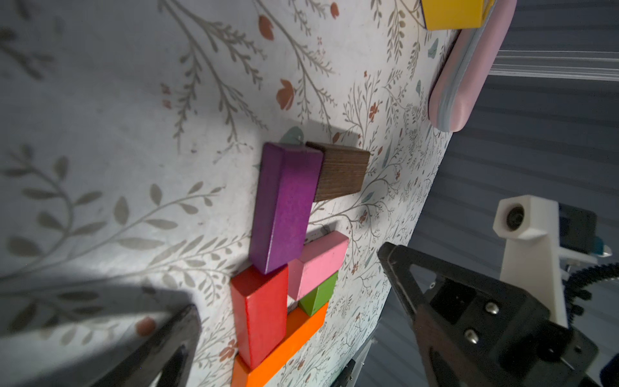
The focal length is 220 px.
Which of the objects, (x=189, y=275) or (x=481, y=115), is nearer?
(x=189, y=275)

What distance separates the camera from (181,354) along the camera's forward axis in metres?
0.083

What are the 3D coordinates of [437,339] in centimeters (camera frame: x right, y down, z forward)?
(4.7, 5.0, 8.0)

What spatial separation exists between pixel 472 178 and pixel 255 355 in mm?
642

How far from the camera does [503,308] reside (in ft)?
0.403

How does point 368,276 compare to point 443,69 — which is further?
point 368,276

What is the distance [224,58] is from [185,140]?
29 millimetres

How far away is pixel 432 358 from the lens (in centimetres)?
8.4

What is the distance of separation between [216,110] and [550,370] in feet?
0.642

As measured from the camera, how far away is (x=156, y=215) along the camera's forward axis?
0.072 metres

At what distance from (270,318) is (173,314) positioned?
5.1 cm

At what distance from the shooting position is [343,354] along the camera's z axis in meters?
0.391

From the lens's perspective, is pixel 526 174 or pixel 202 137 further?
pixel 526 174

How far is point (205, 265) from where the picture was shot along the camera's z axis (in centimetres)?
9.4

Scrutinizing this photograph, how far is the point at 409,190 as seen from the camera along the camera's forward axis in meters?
0.368

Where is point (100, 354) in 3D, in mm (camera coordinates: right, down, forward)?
(-70, 51, 73)

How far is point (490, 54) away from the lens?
261mm

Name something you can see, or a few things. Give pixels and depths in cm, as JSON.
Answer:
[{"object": "purple bar", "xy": [284, 204], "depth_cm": 9.9}, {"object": "red bar", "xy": [260, 311], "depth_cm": 11.3}]
